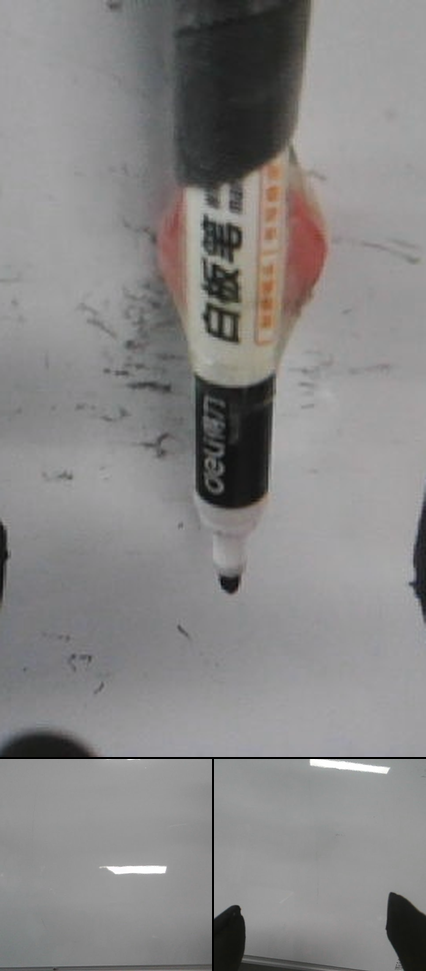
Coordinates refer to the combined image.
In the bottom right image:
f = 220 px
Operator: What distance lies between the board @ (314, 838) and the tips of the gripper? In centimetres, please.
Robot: 20.8
